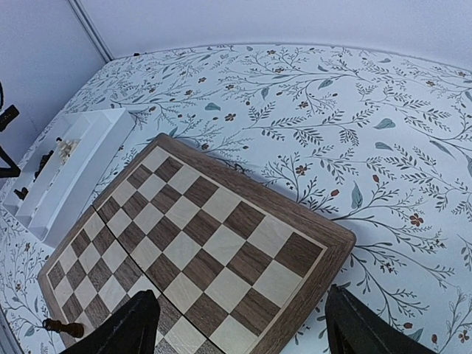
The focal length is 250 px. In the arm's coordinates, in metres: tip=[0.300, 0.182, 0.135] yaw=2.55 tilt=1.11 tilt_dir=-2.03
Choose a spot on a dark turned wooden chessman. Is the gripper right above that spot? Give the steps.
Dark turned wooden chessman: at (76, 330)
Where the gripper would land: (275, 320)
Offset right in the picture ≈ -0.204 m
Offset up in the picture ≈ -0.024 m
Picture right, in the arm's axes = (cos(yaw), sin(yaw)) = (cos(2.55), sin(2.55)) = (-0.830, 0.558)
Picture up, in the arm's axes = (-sin(yaw), cos(yaw)) = (-0.558, -0.830)
Move = offset right × picture right + offset up × picture up = -0.204 × (-0.830, 0.558) + (-0.024) × (-0.558, -0.830) = (0.183, -0.094) m
New position = tip + move = (0.300, 0.182) + (0.183, -0.094) = (0.483, 0.088) m
Length of the move = √(0.183² + (-0.094)²) = 0.206 m
Lined up (within 0.02 m)? 0.206 ≥ 0.02, so no
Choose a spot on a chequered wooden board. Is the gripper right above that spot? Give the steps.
Chequered wooden board: at (225, 267)
Where the gripper would land: (275, 320)
Offset right in the picture ≈ -0.040 m
Offset up in the picture ≈ 0.049 m
Picture right, in the arm's axes = (cos(yaw), sin(yaw)) = (cos(2.55), sin(2.55)) = (-0.830, 0.558)
Picture up, in the arm's axes = (-sin(yaw), cos(yaw)) = (-0.558, -0.830)
Move = offset right × picture right + offset up × picture up = -0.040 × (-0.830, 0.558) + 0.049 × (-0.558, -0.830) = (0.006, -0.063) m
New position = tip + move = (0.300, 0.182) + (0.006, -0.063) = (0.306, 0.119) m
Length of the move = √(0.006² + (-0.063)²) = 0.063 m
Lined up (within 0.02 m)? 0.063 ≥ 0.02, so no
